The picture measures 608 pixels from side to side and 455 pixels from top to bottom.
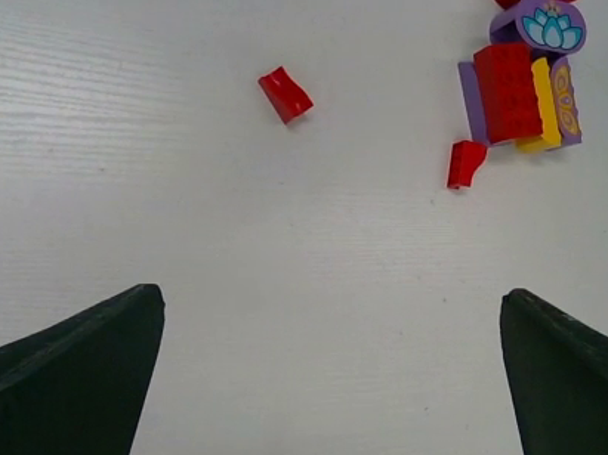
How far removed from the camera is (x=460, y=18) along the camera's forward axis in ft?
1.33

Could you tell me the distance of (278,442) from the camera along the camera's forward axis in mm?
346

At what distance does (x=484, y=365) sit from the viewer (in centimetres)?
39.3

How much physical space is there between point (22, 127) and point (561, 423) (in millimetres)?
304

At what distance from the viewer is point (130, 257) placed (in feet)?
1.08

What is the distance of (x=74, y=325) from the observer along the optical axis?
11.5 cm

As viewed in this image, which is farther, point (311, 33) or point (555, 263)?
point (555, 263)

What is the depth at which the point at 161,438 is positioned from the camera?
1.072ft

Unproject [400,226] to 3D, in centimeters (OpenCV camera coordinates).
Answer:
(6.4, -0.1, 38.0)

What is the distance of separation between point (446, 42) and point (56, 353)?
14.38 inches

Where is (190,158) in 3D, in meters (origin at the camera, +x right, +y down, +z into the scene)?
(-0.065, -0.040, 0.342)

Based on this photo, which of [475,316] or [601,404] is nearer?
[601,404]

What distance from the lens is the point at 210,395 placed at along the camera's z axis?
336 mm

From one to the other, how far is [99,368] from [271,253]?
0.781 ft

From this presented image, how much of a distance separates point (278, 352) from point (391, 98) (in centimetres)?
18.1

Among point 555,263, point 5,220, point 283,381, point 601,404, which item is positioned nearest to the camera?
point 601,404

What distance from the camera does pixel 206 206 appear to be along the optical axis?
34.3 centimetres

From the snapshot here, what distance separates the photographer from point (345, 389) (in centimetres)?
36.1

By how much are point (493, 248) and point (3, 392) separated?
14.28 inches

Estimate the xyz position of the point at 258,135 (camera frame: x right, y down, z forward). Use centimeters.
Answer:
(-2.7, -5.6, 35.5)

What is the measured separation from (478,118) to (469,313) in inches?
5.31

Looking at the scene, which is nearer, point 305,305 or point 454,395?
point 305,305

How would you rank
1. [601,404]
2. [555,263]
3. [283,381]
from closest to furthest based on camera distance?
[601,404], [283,381], [555,263]
